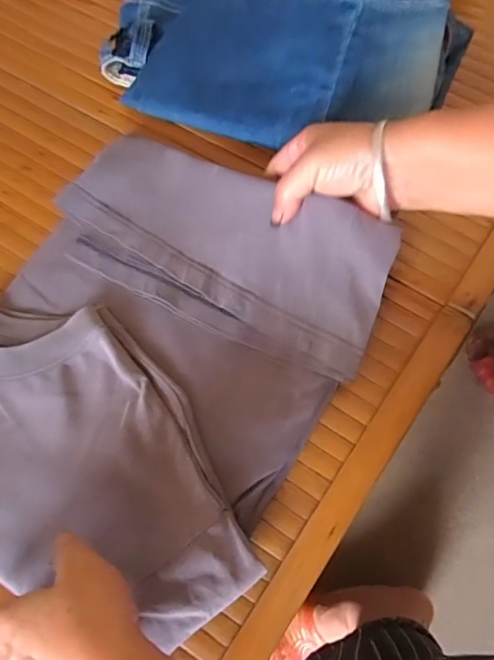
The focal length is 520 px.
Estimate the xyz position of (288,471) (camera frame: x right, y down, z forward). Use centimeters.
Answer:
(3.1, 10.5, 37.2)

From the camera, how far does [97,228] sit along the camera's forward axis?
1.510 ft

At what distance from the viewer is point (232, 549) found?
1.078 ft

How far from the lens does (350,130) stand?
14.73 inches

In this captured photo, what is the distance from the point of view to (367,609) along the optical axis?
0.527 metres

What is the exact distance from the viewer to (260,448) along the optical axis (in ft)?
1.223

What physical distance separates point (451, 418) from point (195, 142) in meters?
0.471

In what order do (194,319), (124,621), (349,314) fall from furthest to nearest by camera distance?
(194,319), (349,314), (124,621)

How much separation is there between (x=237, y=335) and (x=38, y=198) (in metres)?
0.228

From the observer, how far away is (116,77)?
52.8 cm

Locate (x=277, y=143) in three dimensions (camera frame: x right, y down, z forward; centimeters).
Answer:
(2.7, -15.6, 47.1)

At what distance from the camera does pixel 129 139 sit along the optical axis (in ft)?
1.585

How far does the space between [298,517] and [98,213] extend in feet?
0.995

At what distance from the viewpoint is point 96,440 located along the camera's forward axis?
1.241ft

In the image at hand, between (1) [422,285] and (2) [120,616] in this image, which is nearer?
(2) [120,616]

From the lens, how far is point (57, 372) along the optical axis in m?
0.403

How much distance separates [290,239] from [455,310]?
14.0cm

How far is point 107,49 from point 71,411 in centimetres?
34.6

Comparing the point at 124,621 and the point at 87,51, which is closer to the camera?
the point at 124,621

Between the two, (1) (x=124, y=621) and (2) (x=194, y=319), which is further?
(2) (x=194, y=319)

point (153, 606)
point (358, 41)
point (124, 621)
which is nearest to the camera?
point (124, 621)

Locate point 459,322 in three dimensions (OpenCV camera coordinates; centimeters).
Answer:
(16.6, -0.3, 40.4)

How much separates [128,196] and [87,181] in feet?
0.123
